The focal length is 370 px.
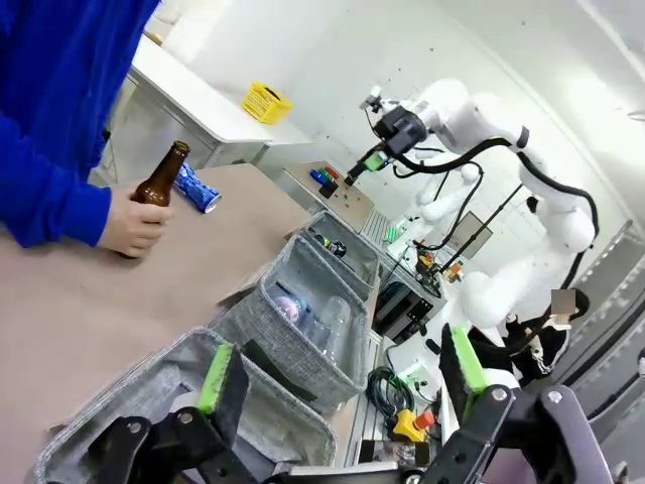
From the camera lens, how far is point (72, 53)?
34.9cm

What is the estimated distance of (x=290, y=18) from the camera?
221.9cm

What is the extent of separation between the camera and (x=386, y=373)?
95.5 centimetres

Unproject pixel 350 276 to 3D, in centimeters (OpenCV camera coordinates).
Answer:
(6.2, 6.6, 83.2)

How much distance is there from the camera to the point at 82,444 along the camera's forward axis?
0.24m

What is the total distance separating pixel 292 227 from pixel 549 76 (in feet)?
8.62

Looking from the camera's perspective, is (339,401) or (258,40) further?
(258,40)

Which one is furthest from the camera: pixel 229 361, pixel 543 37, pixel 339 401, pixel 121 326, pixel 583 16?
pixel 543 37

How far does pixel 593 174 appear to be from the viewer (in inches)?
107.98

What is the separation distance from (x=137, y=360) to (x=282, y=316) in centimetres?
19.3

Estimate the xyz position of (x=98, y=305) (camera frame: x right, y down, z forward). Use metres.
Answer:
(-0.286, 0.073, 0.400)

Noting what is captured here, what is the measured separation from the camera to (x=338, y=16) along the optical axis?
2.66 m

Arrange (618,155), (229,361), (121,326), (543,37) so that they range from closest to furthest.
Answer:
(229,361), (121,326), (543,37), (618,155)

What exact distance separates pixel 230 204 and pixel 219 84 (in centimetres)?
174.7

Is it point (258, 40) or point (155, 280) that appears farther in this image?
point (258, 40)

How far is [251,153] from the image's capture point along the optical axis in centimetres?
335.7

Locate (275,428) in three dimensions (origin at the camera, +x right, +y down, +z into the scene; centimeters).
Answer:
(-6.0, 23.0, 42.5)

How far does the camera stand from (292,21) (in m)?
2.27

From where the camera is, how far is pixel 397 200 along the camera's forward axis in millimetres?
3199

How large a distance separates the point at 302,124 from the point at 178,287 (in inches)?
113.18

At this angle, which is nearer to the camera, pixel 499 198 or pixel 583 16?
pixel 583 16

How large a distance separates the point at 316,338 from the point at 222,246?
10.20 inches

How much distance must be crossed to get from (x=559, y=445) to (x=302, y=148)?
3.31m
